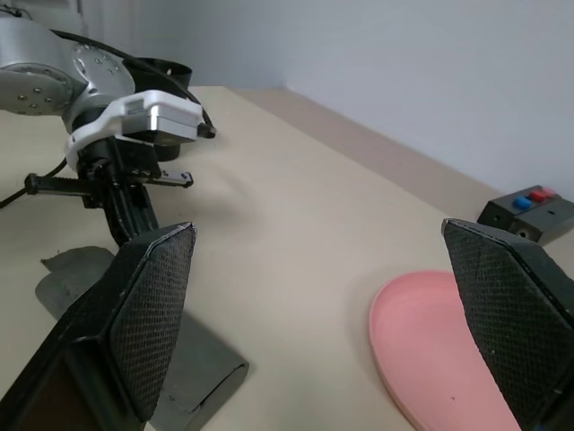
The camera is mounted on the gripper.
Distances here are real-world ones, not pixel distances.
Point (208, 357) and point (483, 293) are 0.19 meters apart.
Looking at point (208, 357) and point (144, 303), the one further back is point (208, 357).
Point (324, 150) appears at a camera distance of 0.65 meters.
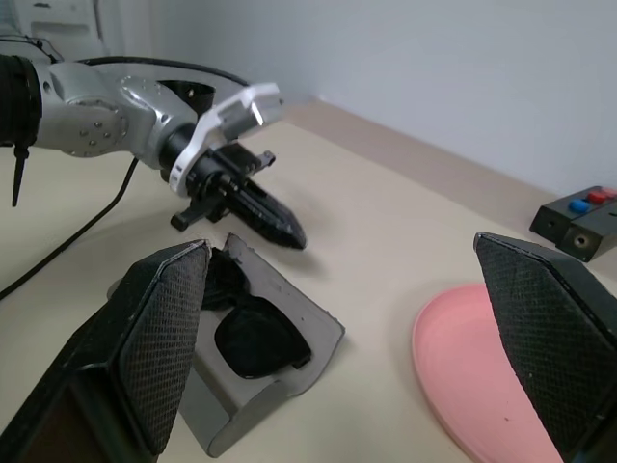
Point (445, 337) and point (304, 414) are 0.14 meters apart.
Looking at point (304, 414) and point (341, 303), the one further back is point (341, 303).
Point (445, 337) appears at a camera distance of 0.32 meters.
